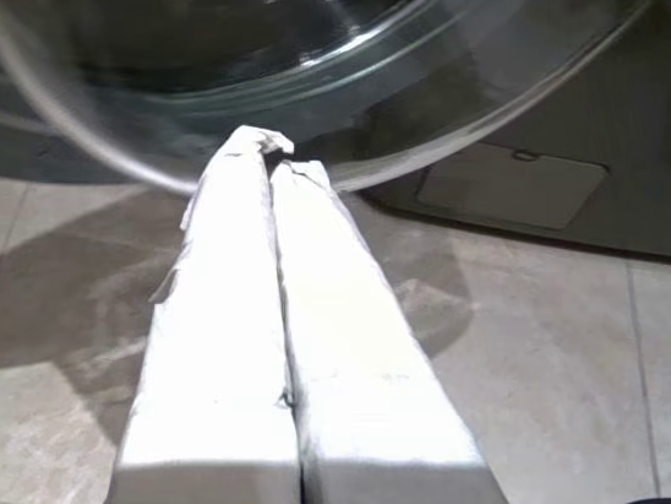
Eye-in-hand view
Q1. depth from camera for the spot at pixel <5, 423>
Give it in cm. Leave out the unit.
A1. 70.9

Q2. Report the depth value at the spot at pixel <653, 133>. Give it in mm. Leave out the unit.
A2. 770

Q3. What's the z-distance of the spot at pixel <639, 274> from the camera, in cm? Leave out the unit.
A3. 93.9

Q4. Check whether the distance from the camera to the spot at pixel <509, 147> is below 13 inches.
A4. nope

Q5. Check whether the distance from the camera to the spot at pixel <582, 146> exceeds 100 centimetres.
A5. nope

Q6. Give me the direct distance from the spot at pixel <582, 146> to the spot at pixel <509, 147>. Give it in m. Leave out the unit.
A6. 0.063

